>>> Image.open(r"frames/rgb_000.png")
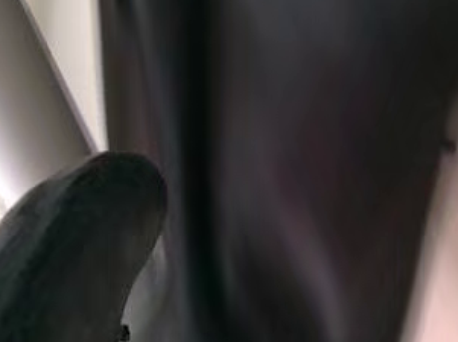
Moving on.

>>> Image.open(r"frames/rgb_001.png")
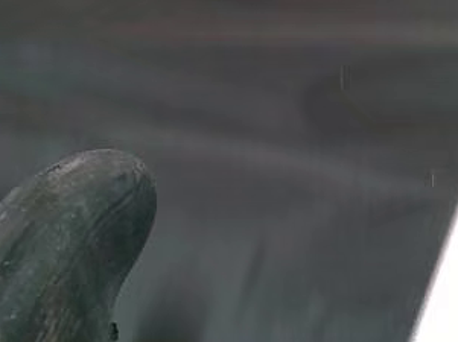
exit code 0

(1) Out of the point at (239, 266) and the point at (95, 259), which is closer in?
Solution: The point at (95, 259).
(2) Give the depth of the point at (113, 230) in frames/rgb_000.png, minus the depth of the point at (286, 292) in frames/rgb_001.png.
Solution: -2.4 in.
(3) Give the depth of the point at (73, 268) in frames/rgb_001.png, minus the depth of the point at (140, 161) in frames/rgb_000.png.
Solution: -1.0 in.
